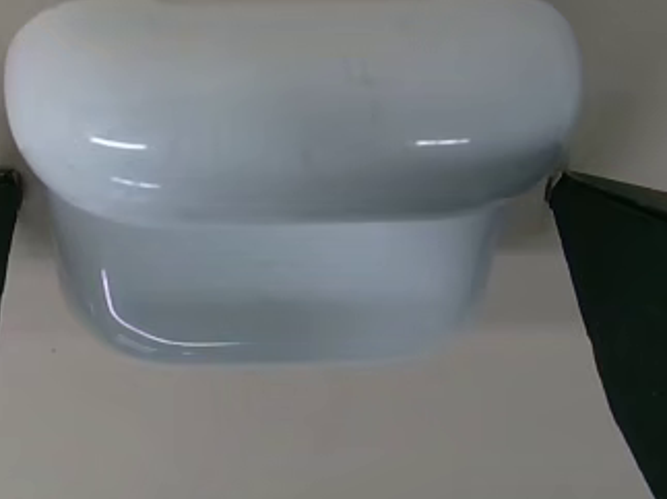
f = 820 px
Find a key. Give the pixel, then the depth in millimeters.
Not in frame.
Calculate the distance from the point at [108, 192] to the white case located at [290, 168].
17 mm.
